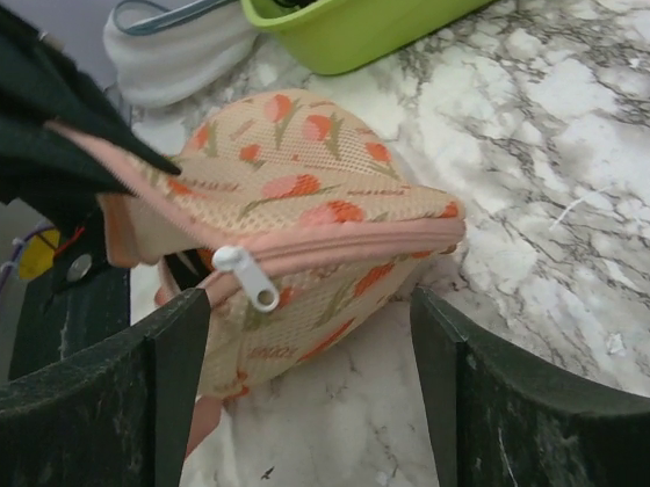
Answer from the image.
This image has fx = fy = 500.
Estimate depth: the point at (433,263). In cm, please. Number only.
29.5
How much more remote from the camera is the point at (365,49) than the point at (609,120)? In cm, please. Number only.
13.2
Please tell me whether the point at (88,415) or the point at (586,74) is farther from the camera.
point at (586,74)
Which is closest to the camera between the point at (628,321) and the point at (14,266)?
point at (628,321)
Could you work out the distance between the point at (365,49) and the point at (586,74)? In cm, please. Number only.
18.1
